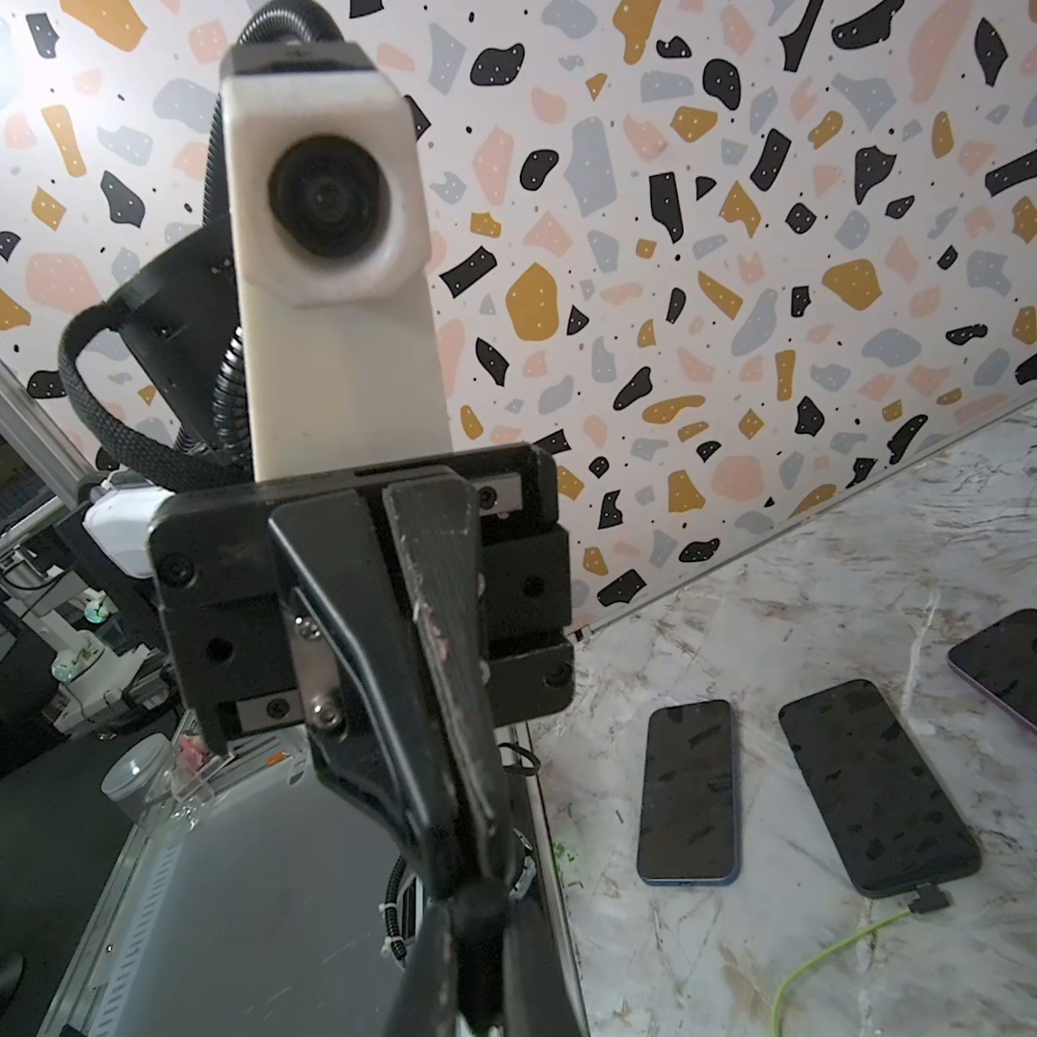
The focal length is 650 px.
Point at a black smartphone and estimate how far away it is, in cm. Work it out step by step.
Location: (900, 835)
Endpoints: (834, 686), (924, 883)
Apparent span = √((924 - 834)² + (883 - 686)²) = 217 px
Real span ≈ 13.8 cm
Depth = focal length × real span / apparent span = 650 × 13.8 / 217 = 41.3 cm
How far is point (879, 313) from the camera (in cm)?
65.9
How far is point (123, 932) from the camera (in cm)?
72.9
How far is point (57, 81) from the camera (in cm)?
53.5
